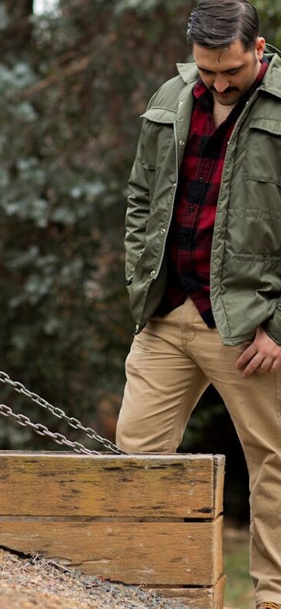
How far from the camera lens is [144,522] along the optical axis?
637 cm

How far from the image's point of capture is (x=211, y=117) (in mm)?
6641

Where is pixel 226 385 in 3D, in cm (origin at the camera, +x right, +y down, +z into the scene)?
(31, 29, 669)

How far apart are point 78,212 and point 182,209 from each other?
798 centimetres

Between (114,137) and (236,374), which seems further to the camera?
(114,137)

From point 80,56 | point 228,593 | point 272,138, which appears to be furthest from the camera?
point 80,56

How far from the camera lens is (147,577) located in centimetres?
638

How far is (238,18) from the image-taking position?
6.18 metres

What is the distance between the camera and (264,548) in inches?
265

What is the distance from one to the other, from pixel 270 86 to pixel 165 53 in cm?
893

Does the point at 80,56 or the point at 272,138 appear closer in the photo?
the point at 272,138

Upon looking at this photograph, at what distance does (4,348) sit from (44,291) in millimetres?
1200

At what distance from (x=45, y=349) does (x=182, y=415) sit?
27.6 ft

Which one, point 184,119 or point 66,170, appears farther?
point 66,170

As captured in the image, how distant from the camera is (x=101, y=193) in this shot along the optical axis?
14684 millimetres

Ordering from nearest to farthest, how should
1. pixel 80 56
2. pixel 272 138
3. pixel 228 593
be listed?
pixel 272 138
pixel 228 593
pixel 80 56

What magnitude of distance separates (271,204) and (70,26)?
31.2 feet

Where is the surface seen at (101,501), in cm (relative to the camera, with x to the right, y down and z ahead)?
(-13, 66, 637)

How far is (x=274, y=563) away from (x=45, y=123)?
8967 mm

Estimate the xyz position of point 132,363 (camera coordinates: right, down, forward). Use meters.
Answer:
(-0.03, 0.22, 7.06)

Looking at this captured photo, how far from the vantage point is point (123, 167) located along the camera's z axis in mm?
15062

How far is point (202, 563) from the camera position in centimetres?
634

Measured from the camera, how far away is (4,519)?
6420 mm
